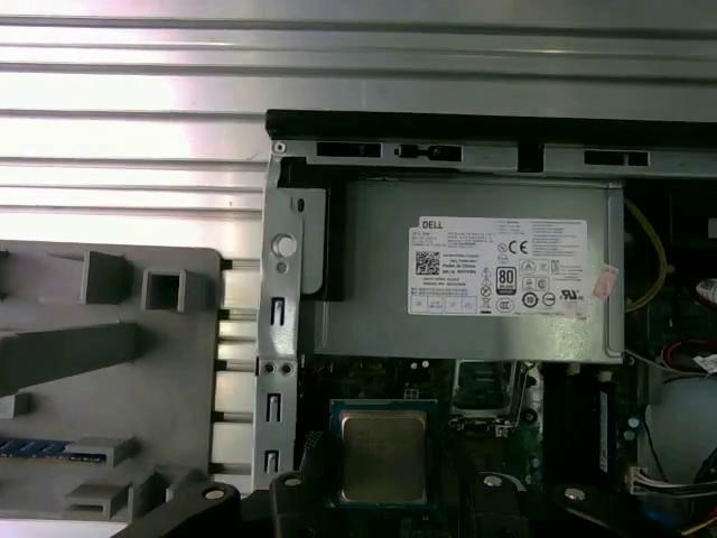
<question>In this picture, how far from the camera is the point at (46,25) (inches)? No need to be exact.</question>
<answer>15 in.</answer>
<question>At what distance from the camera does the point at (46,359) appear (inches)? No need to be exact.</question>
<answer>10 in.</answer>
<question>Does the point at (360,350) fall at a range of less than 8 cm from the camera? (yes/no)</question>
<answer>No.</answer>
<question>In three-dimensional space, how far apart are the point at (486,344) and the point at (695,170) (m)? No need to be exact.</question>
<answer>0.11 m.</answer>
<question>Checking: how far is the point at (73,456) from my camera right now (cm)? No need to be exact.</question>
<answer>32 cm.</answer>
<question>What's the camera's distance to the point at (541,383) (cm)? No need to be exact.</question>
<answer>33 cm.</answer>
